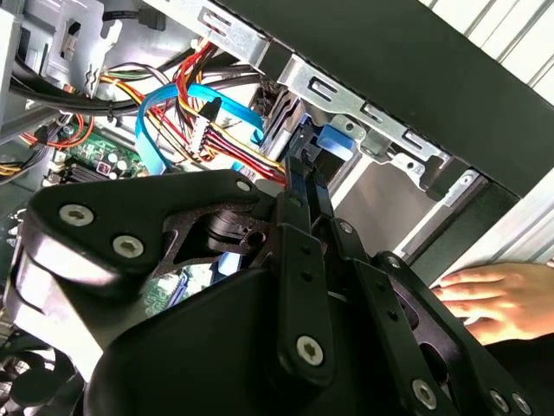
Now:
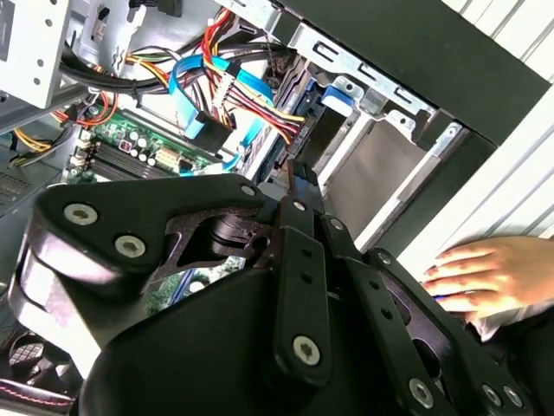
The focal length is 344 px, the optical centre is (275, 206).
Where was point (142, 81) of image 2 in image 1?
[119, 103]
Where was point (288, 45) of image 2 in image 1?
[278, 81]
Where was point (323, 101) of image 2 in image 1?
[318, 143]
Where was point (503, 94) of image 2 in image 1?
[529, 140]
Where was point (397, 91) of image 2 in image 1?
[406, 135]
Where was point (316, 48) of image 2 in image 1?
[311, 85]
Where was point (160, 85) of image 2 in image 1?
[139, 107]
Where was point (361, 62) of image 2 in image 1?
[364, 102]
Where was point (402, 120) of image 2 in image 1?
[410, 165]
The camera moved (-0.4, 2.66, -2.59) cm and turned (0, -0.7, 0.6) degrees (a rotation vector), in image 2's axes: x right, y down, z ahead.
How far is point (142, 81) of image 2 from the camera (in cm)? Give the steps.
Match in image 1: (119, 103)
Lens distortion: small
With the camera's turn undone = (119, 103) rotated by (0, 0.7, -0.6) degrees = (123, 105)
Disparity in y = 105 - 81 = 24 px
Pixels from centre = 105 - 206 = -101 px
Depth = (focal length * move down - pixels from centre * move ahead) / disparity = (344 * 2.66 - (-101) * (-2.59)) / 24 = (915.04 - 261.59) / 24 = 653.45 / 24 = 27.2 cm
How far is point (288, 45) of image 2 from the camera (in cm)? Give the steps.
Match in image 1: (278, 81)
Lens distortion: small
With the camera's turn undone = (278, 81) rotated by (0, 0.7, -0.6) degrees = (281, 81)
Disparity in y = 81 - 45 = 36 px
Pixels from centre = 81 - 206 = -125 px
Depth = (focal length * move down - pixels from centre * move ahead) / disparity = (344 * 2.66 - (-125) * (-2.59)) / 36 = (915.04 - 323.75) / 36 = 591.29 / 36 = 16.4 cm
